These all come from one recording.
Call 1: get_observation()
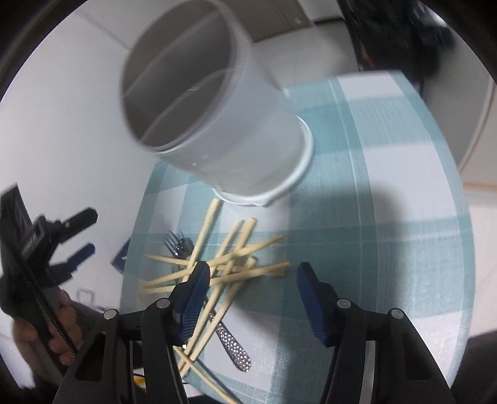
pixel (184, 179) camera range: 263 mm
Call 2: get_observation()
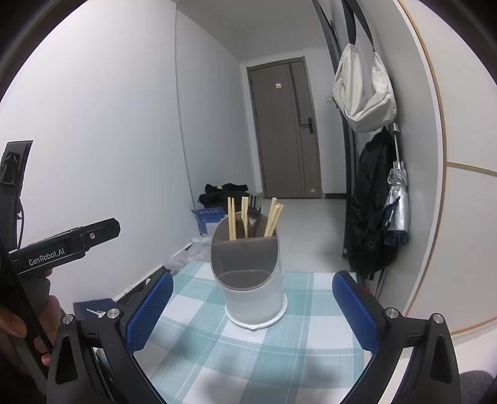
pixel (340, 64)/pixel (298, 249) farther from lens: Pixel (298, 249)
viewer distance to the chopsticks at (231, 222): 331 mm
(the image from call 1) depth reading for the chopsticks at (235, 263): 171 mm
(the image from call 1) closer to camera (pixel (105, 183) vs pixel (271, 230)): Pixel (271, 230)
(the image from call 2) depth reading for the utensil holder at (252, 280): 275 mm
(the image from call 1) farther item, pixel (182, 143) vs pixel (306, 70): Pixel (306, 70)
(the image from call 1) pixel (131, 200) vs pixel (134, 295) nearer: Pixel (134, 295)
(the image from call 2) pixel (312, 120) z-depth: 2213 mm
